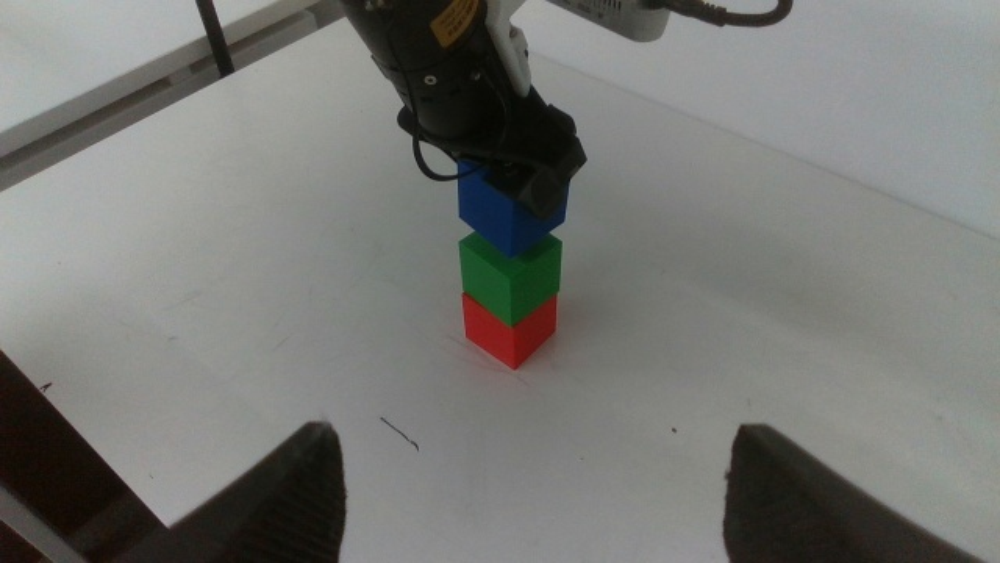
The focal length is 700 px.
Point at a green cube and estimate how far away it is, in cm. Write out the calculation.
Pixel: (511, 283)
Edges: (462, 279), (560, 281)
Apparent span = sqrt((560 - 462)^2 + (281 - 279)^2) = 98 px
Physical span: about 6.8 cm
Depth = focal length * physical span / apparent span = 700 * 6.8 / 98 = 48.6 cm
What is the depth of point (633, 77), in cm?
77.0
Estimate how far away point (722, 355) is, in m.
0.527
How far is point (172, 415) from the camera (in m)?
0.498
